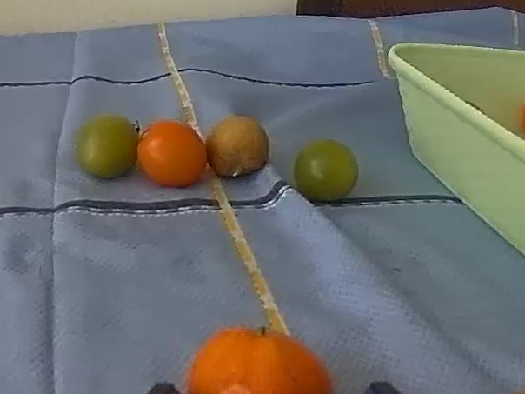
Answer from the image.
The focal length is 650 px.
Question: If x were measured leftward from the right edge, which of the green tray at <465, 142> and the image centre would have the higher x, the centre or the object?
Answer: the centre

Question: Which is nearer to bumping into the top border of the picture: the large orange at <257, 389> or the green fruit at <325, 165>?
Answer: the green fruit

Question: If depth keying removed only the more distant of the large orange at <257, 389> and the green fruit at <325, 165>, would the green fruit at <325, 165> disappear from the picture?
Answer: yes

Question: If a cord tied at the lens exactly reached the green fruit at <325, 165>, would it be too short for the large orange at <257, 389>?
Answer: no

